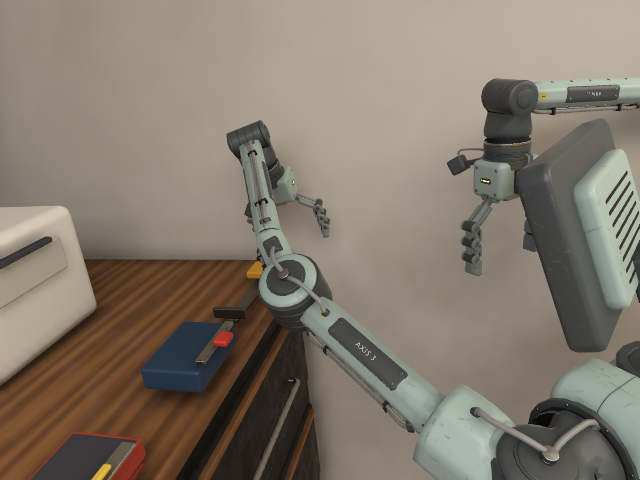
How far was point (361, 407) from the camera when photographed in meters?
1.25

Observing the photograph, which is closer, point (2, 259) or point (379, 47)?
point (2, 259)

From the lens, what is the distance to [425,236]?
3.424 feet

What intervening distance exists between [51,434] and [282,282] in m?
0.37

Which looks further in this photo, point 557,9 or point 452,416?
point 557,9

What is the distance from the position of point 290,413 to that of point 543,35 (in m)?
0.87

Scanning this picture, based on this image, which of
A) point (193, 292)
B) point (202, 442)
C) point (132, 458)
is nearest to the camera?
point (132, 458)

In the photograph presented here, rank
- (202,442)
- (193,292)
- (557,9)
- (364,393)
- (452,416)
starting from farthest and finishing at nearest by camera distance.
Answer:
(364,393)
(193,292)
(557,9)
(202,442)
(452,416)

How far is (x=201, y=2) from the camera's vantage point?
0.97 metres

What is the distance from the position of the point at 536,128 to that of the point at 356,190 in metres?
0.35

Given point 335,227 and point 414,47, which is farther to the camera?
point 335,227

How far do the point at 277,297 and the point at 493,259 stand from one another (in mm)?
559

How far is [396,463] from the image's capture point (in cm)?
128.7

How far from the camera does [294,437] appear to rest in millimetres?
1148

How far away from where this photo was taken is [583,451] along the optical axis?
468 mm

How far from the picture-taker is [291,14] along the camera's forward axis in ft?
3.09

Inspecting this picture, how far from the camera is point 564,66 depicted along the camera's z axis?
87.2cm

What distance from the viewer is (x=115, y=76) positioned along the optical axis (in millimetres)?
1069

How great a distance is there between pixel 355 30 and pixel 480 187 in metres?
0.40

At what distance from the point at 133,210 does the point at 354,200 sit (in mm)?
521

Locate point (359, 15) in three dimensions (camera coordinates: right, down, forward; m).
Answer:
(0.071, -0.403, 0.916)

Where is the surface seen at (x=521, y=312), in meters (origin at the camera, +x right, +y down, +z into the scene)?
(0.417, 0.150, 1.057)

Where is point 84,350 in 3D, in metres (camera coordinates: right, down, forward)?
(-0.398, 0.187, 0.862)
